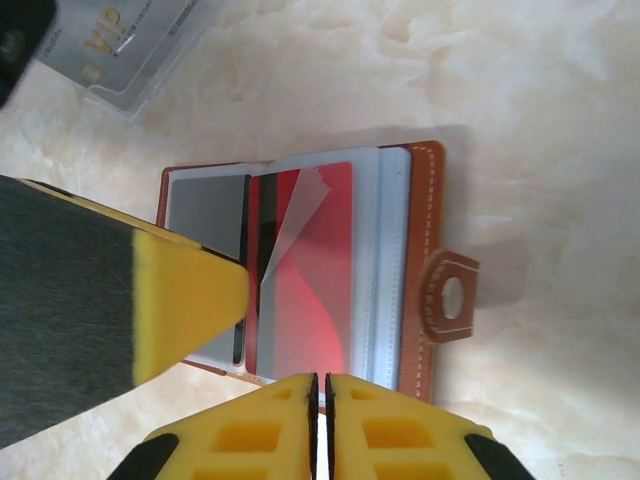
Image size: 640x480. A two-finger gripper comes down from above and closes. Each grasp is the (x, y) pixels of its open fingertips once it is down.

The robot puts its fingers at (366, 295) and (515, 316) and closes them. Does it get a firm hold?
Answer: Yes

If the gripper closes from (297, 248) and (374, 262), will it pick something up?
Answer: No

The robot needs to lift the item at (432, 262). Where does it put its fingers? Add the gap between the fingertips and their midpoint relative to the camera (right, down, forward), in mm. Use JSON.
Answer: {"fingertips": [[386, 288], [487, 308]], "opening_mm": 33, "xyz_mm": [37, 17, 128]}

